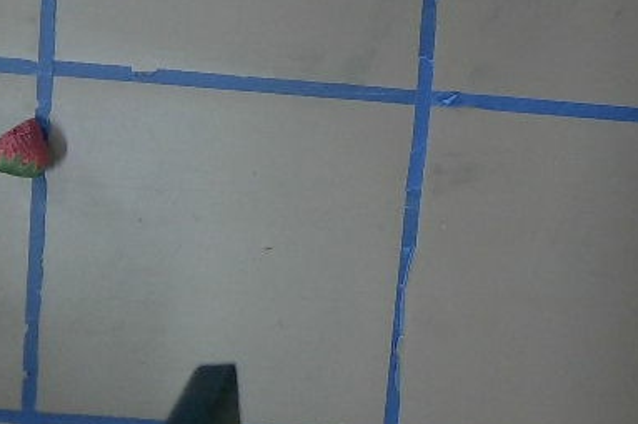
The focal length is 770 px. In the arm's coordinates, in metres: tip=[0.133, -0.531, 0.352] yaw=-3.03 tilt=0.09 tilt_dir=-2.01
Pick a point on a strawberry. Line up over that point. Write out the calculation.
Strawberry: at (20, 152)
Going straight down, the gripper lands at: (410, 174)
Gap right in the picture: about -0.238 m
Gap up in the picture: about 0.024 m
Picture right, in the arm's axes = (cos(yaw), sin(yaw)) = (cos(-3.03), sin(-3.03)) = (-0.994, -0.111)
Picture up, in the arm's axes = (-sin(yaw), cos(yaw)) = (0.111, -0.994)
Move = gap right * picture right + gap up * picture up = -0.238 * (-0.994, -0.111) + 0.024 * (0.111, -0.994) = (0.239, 0.003) m
Target = tip + move = (0.133, -0.531) + (0.239, 0.003) = (0.372, -0.528) m
Length of the move = sqrt(0.239^2 + 0.003^2) = 0.239 m
Lined up to begin with (within 0.02 m)? 0.239 >= 0.02, so no
